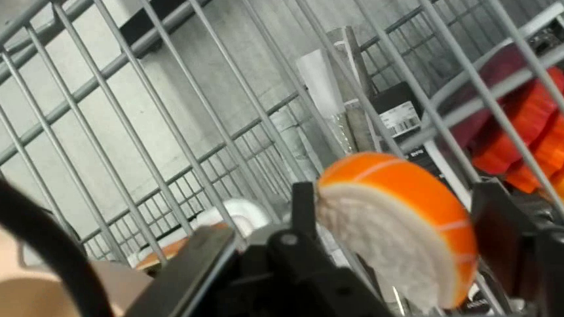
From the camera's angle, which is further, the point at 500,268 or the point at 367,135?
the point at 367,135

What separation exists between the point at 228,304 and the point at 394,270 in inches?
2.74

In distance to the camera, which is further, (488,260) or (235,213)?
(235,213)

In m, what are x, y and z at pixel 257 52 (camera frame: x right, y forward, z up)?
(-0.046, 0.952, 0.209)

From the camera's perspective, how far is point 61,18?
0.803ft

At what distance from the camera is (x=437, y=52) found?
2.859 feet

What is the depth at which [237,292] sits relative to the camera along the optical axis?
0.372ft

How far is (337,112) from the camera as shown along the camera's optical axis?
78.9 centimetres

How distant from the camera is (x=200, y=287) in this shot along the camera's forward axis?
104mm

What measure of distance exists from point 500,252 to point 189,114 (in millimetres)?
919

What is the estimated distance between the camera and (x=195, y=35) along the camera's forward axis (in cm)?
98.9

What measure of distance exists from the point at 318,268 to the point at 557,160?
0.512 metres

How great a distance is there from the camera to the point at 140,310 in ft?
0.320

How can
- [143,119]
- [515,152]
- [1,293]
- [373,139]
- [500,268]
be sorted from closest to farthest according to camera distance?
[500,268]
[1,293]
[515,152]
[373,139]
[143,119]

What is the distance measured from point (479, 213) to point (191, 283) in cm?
10.0

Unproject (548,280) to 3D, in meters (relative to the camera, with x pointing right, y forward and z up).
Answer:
(0.055, 0.096, -0.025)

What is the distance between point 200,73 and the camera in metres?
0.998

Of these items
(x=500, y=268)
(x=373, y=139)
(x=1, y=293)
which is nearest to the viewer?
(x=500, y=268)

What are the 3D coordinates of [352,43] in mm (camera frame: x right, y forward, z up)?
(115, 771, 186)

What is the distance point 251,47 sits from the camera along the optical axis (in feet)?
3.134

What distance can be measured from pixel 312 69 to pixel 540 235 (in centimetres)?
70.0

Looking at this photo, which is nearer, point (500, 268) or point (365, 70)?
point (500, 268)

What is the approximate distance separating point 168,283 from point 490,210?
0.100 m
